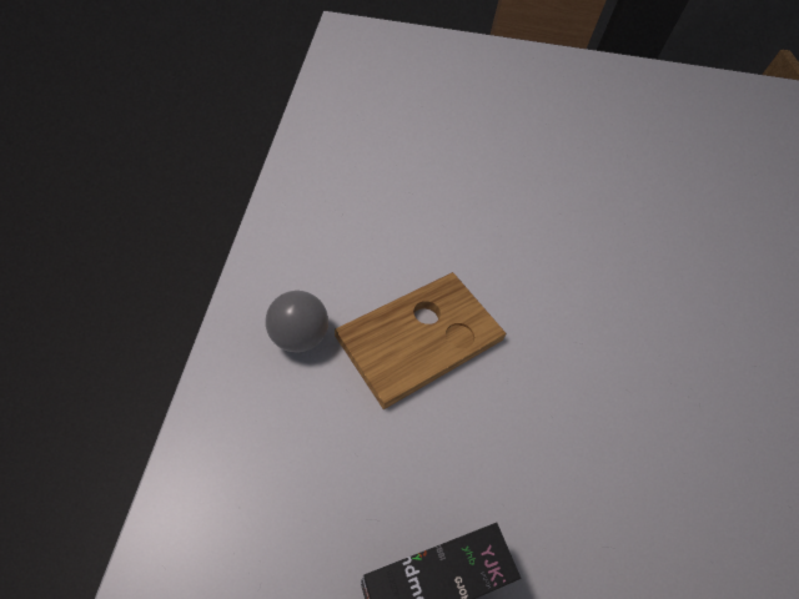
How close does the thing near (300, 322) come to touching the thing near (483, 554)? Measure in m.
about 0.187 m
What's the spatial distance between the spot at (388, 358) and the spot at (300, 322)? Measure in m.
about 0.089 m
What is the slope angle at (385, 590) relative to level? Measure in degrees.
about 0°
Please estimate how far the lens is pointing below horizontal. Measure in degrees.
about 54°
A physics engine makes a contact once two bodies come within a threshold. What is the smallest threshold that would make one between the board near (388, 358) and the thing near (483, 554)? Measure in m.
about 0.121 m
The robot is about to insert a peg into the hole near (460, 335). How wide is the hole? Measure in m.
about 0.029 m
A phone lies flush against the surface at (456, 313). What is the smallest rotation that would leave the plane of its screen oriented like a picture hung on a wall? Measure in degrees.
about 90°
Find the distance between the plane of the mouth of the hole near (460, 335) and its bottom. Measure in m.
about 0.004 m
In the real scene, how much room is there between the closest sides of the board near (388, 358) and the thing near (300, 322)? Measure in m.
about 0.009 m
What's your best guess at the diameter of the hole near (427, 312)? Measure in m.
about 0.027 m
